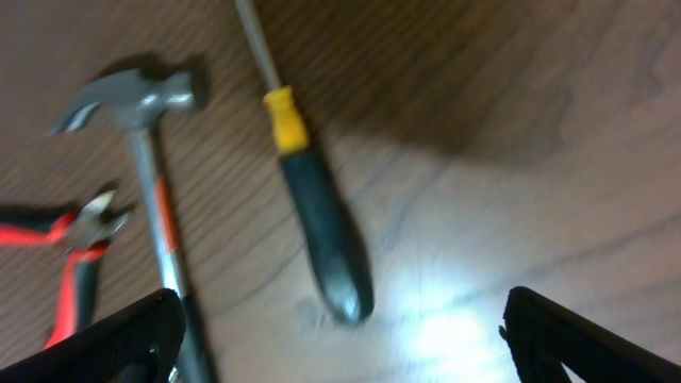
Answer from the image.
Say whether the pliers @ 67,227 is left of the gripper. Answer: yep
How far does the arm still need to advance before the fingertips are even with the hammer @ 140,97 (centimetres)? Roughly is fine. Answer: 6
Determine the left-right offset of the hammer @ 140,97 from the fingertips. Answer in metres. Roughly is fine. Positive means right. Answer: -0.08
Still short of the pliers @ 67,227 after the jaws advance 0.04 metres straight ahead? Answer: yep
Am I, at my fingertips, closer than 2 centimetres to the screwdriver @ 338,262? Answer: nope
